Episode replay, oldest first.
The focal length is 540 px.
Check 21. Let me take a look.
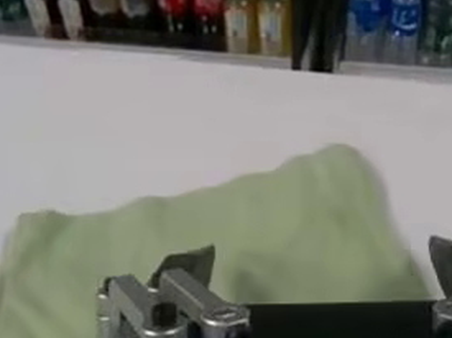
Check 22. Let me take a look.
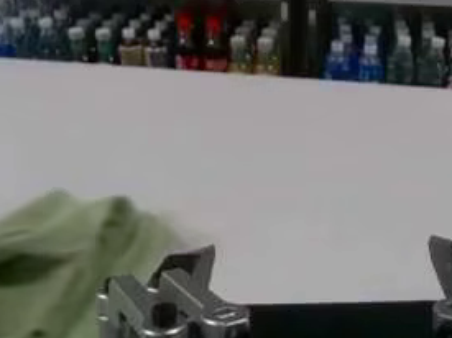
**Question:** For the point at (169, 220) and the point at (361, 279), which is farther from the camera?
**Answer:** the point at (169, 220)

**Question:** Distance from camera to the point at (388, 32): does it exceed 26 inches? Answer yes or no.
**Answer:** yes

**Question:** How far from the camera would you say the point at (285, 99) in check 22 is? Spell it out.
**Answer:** twenty-three inches

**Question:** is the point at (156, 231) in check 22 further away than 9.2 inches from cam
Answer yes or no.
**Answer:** yes

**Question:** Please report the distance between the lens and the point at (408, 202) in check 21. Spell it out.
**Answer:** ten inches

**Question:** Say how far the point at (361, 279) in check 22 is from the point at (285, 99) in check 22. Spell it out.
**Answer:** ten inches

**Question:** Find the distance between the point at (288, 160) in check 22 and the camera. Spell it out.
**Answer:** nineteen inches

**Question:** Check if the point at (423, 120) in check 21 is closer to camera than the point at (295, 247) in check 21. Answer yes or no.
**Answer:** no

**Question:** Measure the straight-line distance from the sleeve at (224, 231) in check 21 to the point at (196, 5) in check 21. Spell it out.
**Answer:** thirty-six inches

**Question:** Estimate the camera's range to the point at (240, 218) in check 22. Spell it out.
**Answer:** seventeen inches

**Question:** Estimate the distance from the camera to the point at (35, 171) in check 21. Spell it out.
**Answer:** eleven inches

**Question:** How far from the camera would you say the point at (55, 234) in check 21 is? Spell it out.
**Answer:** ten inches

